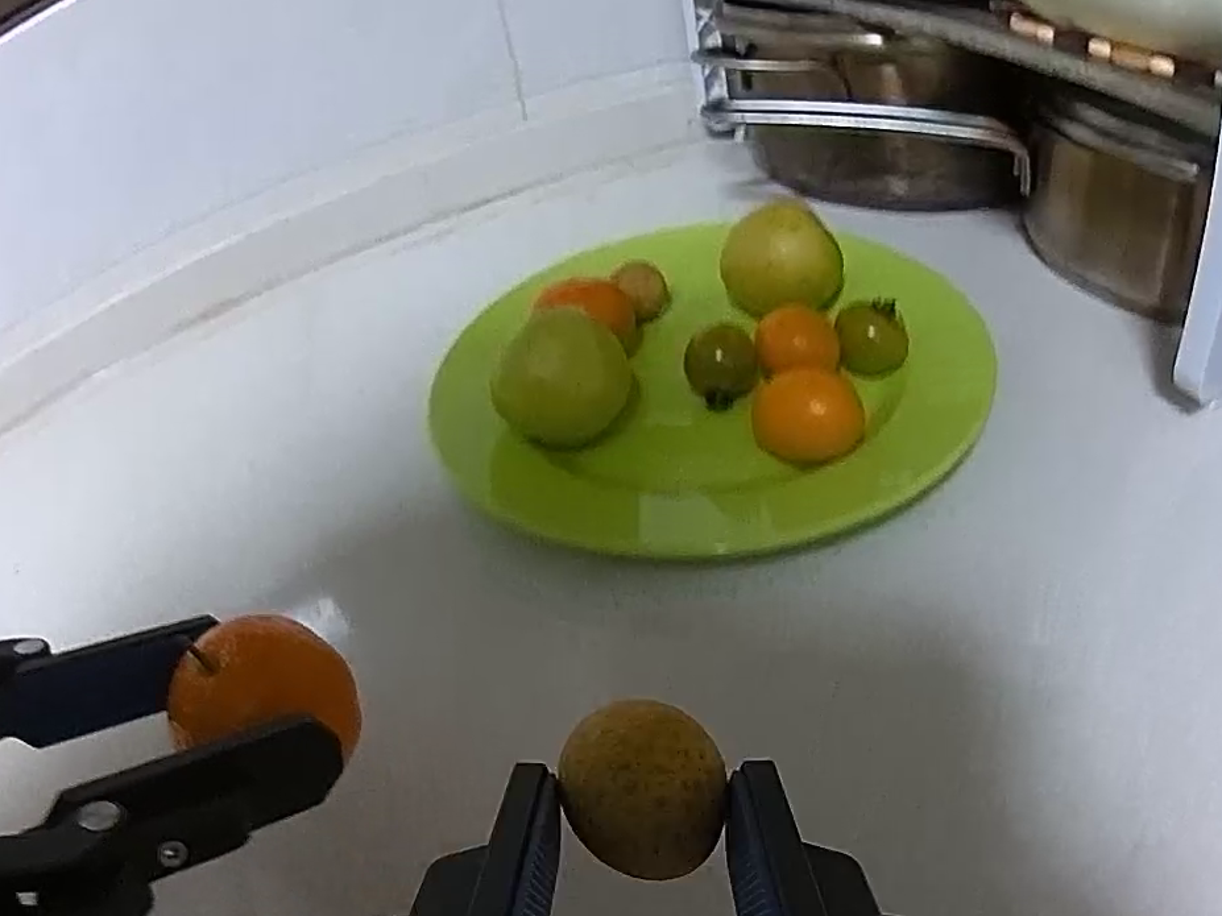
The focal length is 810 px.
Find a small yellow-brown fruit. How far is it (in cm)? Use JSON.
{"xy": [641, 775], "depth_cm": 11.2}
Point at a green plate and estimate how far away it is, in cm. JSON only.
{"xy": [678, 484], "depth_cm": 27.4}
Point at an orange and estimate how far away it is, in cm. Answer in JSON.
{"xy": [260, 668], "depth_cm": 13.8}
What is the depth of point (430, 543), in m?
0.283
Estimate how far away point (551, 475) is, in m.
0.279
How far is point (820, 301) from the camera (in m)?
0.323
